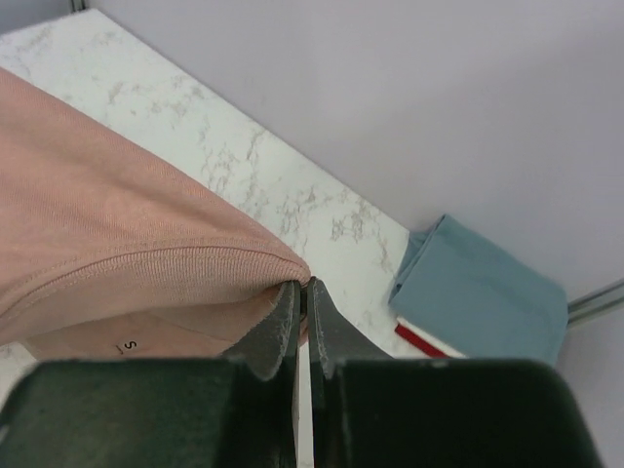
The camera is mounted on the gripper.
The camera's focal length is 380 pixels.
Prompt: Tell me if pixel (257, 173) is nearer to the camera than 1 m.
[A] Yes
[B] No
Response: [A] Yes

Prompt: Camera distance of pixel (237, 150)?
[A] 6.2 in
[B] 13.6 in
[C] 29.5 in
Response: [C] 29.5 in

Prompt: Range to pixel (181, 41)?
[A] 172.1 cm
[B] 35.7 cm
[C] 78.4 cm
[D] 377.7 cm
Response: [C] 78.4 cm

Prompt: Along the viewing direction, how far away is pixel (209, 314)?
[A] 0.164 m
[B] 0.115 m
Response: [A] 0.164 m

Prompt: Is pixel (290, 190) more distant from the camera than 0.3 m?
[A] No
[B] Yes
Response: [B] Yes

